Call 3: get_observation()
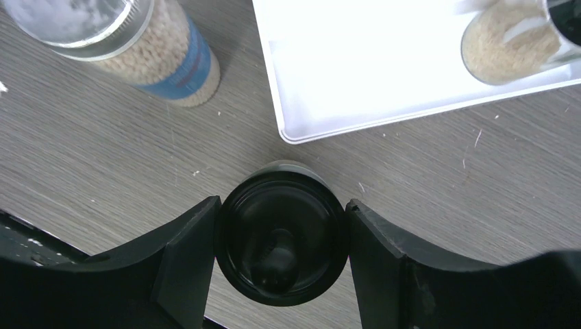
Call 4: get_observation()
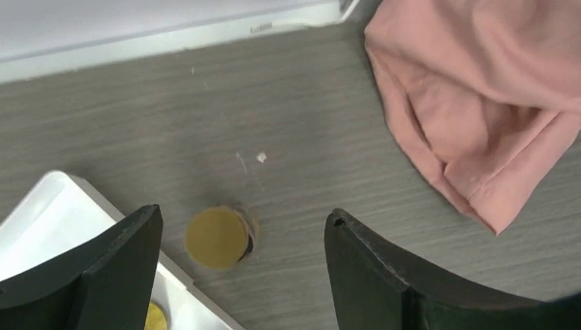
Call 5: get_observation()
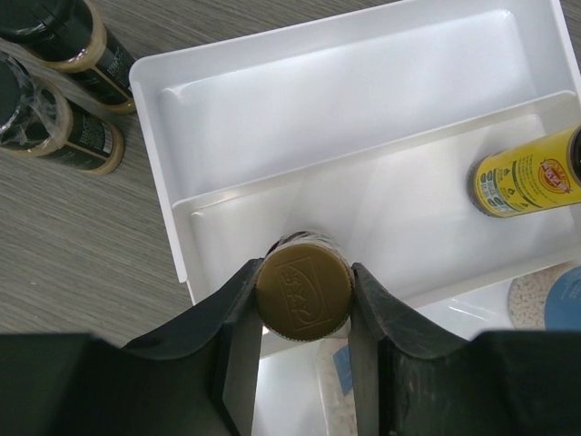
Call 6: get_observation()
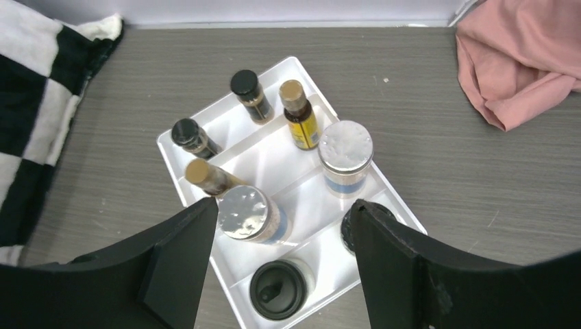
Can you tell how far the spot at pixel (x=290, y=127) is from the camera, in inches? 16.0
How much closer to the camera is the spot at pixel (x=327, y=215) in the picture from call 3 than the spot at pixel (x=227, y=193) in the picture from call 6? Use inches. 7.6
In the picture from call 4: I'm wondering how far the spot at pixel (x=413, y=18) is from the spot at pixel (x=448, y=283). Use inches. 10.9
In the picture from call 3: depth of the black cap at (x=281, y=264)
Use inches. 3.7
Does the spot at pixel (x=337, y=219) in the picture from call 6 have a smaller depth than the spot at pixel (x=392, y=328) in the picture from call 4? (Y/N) N
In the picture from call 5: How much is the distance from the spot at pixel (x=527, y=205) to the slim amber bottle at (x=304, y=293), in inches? 6.5
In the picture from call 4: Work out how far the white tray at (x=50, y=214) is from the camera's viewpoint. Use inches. 12.8
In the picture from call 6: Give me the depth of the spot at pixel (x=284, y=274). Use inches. 12.5
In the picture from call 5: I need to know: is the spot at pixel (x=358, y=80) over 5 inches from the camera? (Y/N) Y
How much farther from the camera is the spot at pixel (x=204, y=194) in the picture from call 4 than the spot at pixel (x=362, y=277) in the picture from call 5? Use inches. 8.7
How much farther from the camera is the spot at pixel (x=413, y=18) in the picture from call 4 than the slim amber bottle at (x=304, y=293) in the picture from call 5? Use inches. 8.1
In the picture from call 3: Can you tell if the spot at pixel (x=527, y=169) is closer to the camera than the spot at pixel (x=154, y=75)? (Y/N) N
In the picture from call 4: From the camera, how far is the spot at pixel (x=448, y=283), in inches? 3.3
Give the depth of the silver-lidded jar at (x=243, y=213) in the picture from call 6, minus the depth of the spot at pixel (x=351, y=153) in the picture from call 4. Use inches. -1.9
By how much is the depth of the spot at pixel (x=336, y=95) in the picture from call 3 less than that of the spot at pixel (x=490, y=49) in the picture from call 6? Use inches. 7.0
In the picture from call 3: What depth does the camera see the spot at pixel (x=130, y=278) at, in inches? 2.6
